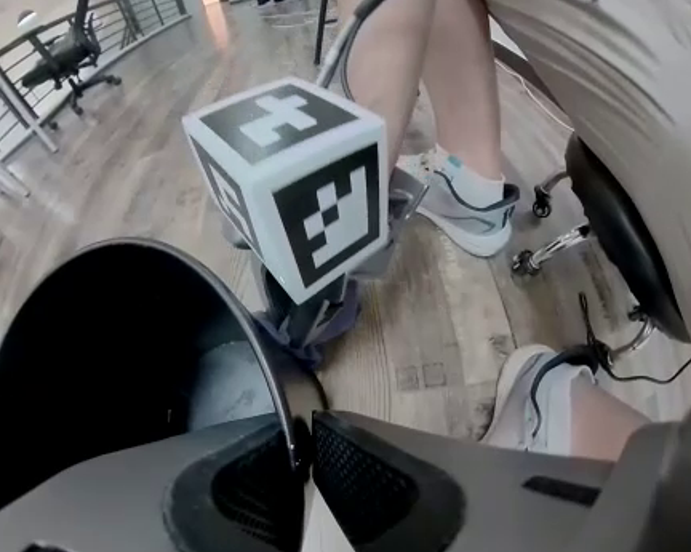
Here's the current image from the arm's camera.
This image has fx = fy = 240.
please estimate depth for the surface at <323, 517>
In cm, please. A rough figure will do. Write numbers in words.
Answer: twenty-two centimetres
What's the depth of the cloth at <343, 322> in this frame, in cm? A rough figure will do. Write numbers in words.
Answer: twenty-seven centimetres
What's the distance from my viewpoint to the surface at <267, 191>, in cm? A rough figure will do. Write numbers in words.
Answer: seven centimetres
How far is the surface at <376, 389> from where the picture was taken, in cm? A rough figure will do. Write numbers in words.
Answer: twenty-nine centimetres
Work out how far the surface at <464, 168> is from the camera's viewpoint. In cm, please. A rough figure will do. Write numbers in words.
Answer: thirty-one centimetres
From the surface at <376, 389>, how far is the cloth at <343, 322>, in cm? A rough figure will do. Write numbers in words.
Answer: eleven centimetres
What's the length of the vector from the surface at <267, 191> to the surface at <435, 173>, in cm? A rough figure will do. Write numbers in words.
Answer: thirty-three centimetres
The surface at <234, 130> and the surface at <427, 335>: which of them is farther from the lens?
Answer: the surface at <427, 335>
